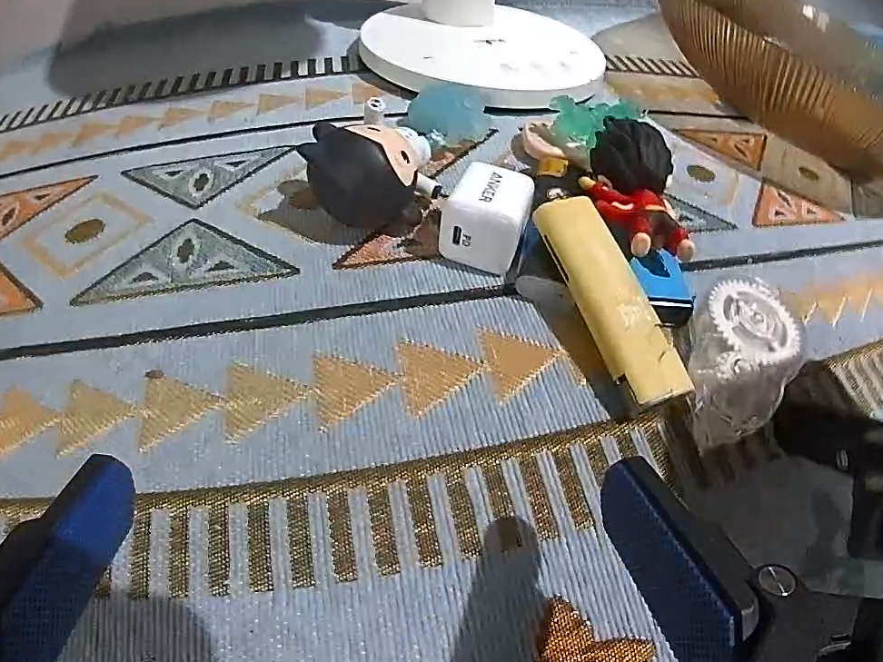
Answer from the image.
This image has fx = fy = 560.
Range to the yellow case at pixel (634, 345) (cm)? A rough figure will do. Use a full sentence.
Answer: The z-distance from the camera to the yellow case at pixel (634, 345) is 15 cm.
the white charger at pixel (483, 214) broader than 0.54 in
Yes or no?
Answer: Yes
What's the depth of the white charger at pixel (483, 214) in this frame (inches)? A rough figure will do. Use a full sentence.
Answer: The white charger at pixel (483, 214) has a depth from the camera of 7 in.
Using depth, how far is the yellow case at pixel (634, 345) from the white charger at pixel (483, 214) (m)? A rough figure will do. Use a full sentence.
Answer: The 3D distance between the yellow case at pixel (634, 345) and the white charger at pixel (483, 214) comes to 0.06 m.
